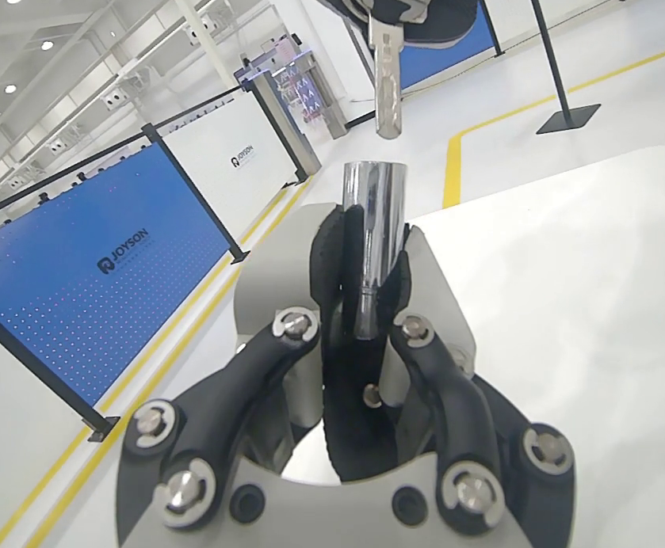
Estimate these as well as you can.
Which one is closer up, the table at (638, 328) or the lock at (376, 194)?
The lock
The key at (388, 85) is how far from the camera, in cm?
10.3 centimeters
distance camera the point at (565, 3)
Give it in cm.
399.7 centimeters
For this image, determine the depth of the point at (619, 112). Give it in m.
1.950 meters
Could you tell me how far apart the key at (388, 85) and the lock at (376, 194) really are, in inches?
1.2 inches
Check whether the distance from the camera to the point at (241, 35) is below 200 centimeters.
Nope
